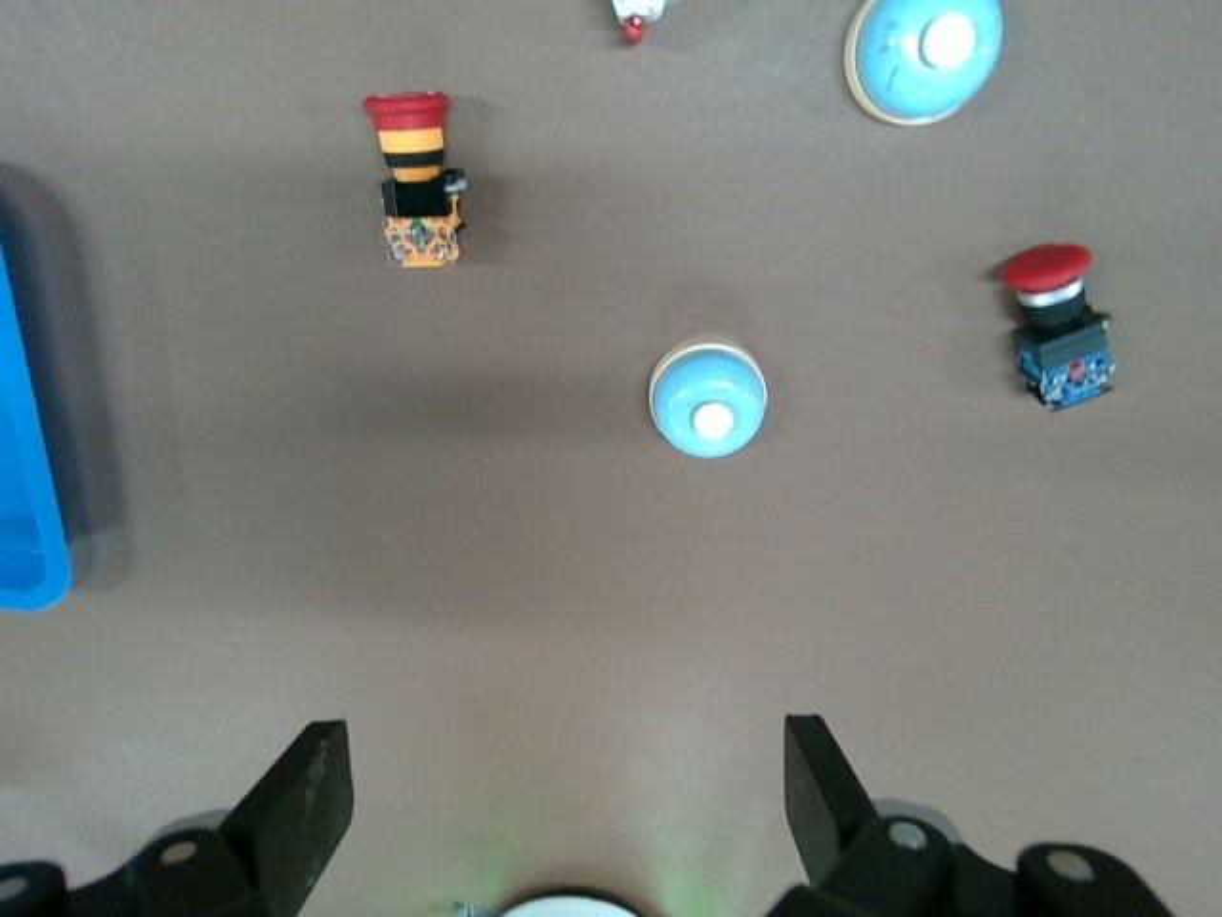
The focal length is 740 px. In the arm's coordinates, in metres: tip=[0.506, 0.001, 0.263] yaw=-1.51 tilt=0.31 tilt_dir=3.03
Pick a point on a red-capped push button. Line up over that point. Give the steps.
Red-capped push button: at (1054, 323)
Where the gripper would land: (616, 370)
Gap right in the image: about 0.219 m
Gap up in the image: about 0.034 m
Image right, in the arm's axes = (cos(yaw), sin(yaw)) = (cos(-1.51), sin(-1.51)) = (0.061, -0.998)
Image up, in the arm's axes = (-sin(yaw), cos(yaw)) = (0.998, 0.061)
Move = gap right * image right + gap up * image up = 0.219 * (0.061, -0.998) + 0.034 * (0.998, 0.061) = (0.047, -0.216) m
New position = tip + move = (0.506, 0.001) + (0.047, -0.216) = (0.553, -0.215) m
Distance to move = sqrt(0.047^2 + (-0.216)^2) = 0.221 m
Lined up to begin with (within 0.02 m)? 0.221 >= 0.02, so no
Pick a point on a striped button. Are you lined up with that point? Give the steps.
Striped button: at (417, 182)
Where the gripper would land: (616, 370)
Gap right in the image: about -0.092 m
Gap up in the image: about 0.101 m
Image right, in the arm's axes = (cos(yaw), sin(yaw)) = (cos(-1.51), sin(-1.51)) = (0.061, -0.998)
Image up, in the arm's axes = (-sin(yaw), cos(yaw)) = (0.998, 0.061)
Move = gap right * image right + gap up * image up = -0.092 * (0.061, -0.998) + 0.101 * (0.998, 0.061) = (0.095, 0.098) m
New position = tip + move = (0.506, 0.001) + (0.095, 0.098) = (0.601, 0.099) m
Distance to move = sqrt(0.095^2 + 0.098^2) = 0.136 m
Lined up (within 0.02 m)? 0.136 >= 0.02, so no
